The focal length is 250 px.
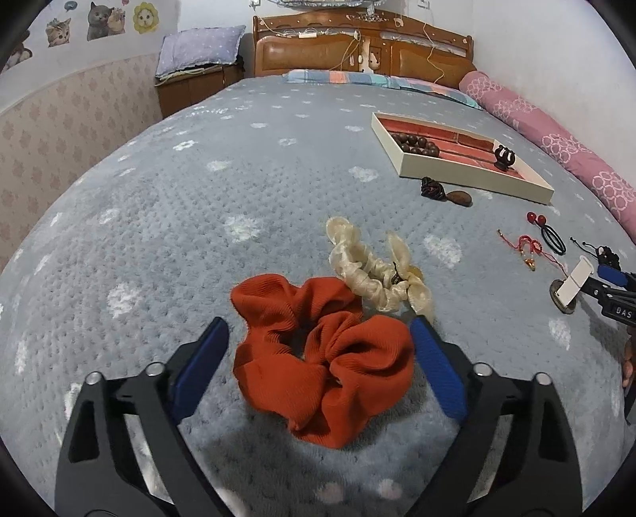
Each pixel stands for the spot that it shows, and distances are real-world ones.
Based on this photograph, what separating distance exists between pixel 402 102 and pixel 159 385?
109.7cm

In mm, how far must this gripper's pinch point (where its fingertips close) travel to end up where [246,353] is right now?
43

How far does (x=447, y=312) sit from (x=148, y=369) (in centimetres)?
18.5

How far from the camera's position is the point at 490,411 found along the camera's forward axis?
4.4 cm

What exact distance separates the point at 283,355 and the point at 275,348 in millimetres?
14

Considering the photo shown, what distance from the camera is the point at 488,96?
1059 millimetres

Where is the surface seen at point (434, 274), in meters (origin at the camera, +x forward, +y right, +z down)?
(0.188, 0.097, 0.018)

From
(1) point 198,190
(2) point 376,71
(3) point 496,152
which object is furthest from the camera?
(2) point 376,71

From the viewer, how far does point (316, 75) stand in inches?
46.24

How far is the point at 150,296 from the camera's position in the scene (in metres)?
0.155

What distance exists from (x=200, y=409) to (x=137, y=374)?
52mm

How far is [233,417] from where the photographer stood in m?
0.103

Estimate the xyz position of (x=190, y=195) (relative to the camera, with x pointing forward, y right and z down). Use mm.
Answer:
(254, -148, -67)

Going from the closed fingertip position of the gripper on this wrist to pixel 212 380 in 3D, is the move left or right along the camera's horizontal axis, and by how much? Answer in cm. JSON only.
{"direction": "left", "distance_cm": 6.0}

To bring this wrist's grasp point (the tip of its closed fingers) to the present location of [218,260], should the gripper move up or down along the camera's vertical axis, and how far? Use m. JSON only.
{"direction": "up", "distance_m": 0.029}

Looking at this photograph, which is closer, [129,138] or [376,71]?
[129,138]

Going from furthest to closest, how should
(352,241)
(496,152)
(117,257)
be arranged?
1. (496,152)
2. (117,257)
3. (352,241)

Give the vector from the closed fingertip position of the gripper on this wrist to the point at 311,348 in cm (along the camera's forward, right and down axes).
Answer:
(-0.9, -0.3, 1.5)

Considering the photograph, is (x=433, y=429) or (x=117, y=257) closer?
(x=433, y=429)

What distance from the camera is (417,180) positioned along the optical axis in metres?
0.303

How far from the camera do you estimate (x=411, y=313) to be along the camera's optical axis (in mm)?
161

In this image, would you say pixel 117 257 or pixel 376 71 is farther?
pixel 376 71

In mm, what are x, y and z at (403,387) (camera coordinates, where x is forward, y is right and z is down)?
(91, 37, 58)

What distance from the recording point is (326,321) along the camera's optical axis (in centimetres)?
12.2

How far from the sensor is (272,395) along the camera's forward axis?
0.087 meters

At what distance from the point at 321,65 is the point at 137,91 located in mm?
1339

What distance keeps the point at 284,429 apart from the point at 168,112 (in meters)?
2.107
